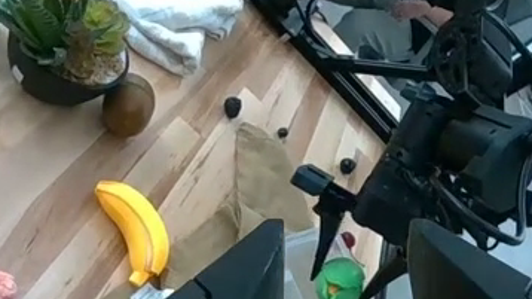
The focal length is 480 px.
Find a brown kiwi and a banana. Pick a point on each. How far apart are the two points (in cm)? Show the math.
Brown kiwi: pixel (127, 101), depth ≈ 46.3 cm
Banana: pixel (127, 207), depth ≈ 42.6 cm
Difference across the image ≈ 9.9 cm
Depth difference = 46.3 − 42.6 = 3.7 cm
Distance = √(difference across the image² + depth difference²) = √(9.9² + 3.7²) = 10.6 cm
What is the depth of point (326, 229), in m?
0.47
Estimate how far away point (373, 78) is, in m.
1.04
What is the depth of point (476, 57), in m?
0.45
